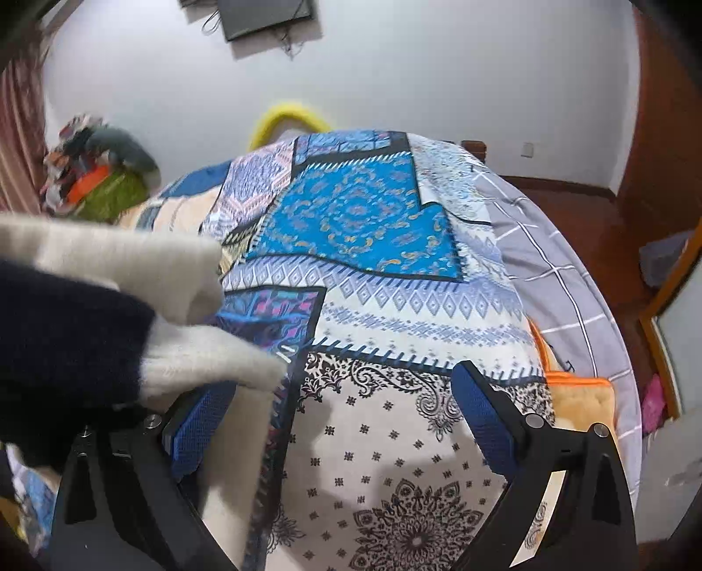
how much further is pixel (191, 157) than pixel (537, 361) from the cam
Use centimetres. About 101.2 cm.
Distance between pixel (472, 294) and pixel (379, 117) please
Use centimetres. About 118.0 cm.
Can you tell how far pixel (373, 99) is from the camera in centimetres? About 102.4 cm.
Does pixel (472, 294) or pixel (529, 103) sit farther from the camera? Pixel (529, 103).
